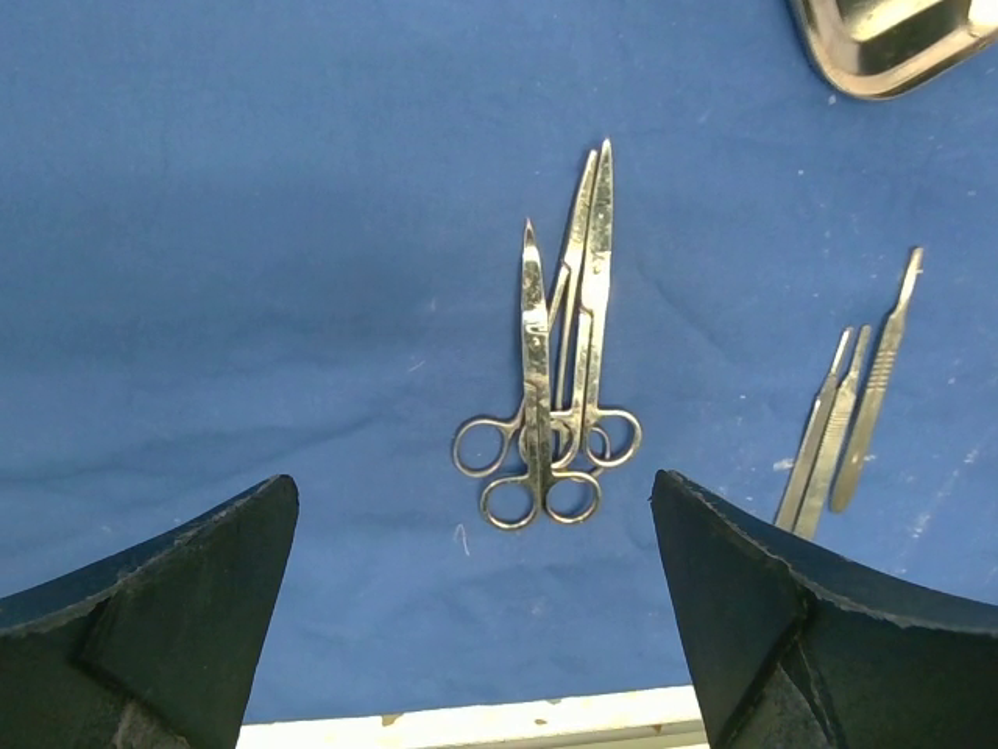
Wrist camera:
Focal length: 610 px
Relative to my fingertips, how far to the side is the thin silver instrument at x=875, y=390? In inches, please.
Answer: Right: 7.0 inches
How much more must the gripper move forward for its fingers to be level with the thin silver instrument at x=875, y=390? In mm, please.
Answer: Around 101 millimetres
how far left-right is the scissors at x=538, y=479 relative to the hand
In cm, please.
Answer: Right: 2.2 centimetres
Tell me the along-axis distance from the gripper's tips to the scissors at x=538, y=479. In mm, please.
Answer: Around 65 millimetres
